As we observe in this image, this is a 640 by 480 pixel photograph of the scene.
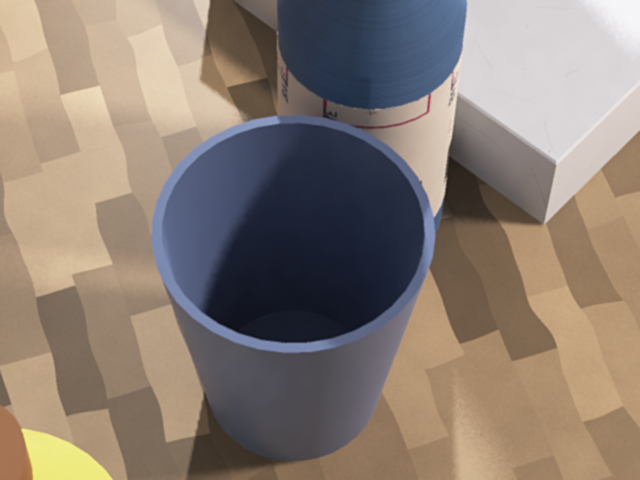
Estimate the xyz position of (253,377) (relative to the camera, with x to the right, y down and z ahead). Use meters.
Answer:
(-0.019, 0.040, 0.527)

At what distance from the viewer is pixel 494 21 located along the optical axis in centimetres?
64.3

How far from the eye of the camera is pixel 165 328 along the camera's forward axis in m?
0.617

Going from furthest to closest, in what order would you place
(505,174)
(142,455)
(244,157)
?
(505,174), (142,455), (244,157)

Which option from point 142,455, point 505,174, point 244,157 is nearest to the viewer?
point 244,157

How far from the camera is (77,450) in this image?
451 mm

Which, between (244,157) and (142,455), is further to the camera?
(142,455)

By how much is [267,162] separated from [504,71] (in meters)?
0.113

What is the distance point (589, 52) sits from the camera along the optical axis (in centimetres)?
63.6

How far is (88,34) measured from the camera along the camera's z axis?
0.686m

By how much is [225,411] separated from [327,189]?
77mm

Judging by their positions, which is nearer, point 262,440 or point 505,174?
point 262,440

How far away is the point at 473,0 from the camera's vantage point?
64.8 centimetres

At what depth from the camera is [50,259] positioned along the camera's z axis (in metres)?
0.631

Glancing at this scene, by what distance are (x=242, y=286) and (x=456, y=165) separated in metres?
0.103

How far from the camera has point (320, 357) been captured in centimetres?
51.0

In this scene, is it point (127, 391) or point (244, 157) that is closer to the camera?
point (244, 157)

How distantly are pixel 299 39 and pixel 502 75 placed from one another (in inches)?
4.42

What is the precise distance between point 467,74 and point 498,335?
3.61 inches

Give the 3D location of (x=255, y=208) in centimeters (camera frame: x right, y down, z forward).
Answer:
(-2.0, -1.0, 57.3)

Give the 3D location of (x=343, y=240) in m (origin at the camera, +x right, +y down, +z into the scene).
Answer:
(0.008, 0.000, 0.582)

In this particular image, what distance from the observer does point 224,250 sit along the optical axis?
579 mm

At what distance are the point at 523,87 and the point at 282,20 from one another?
115 millimetres
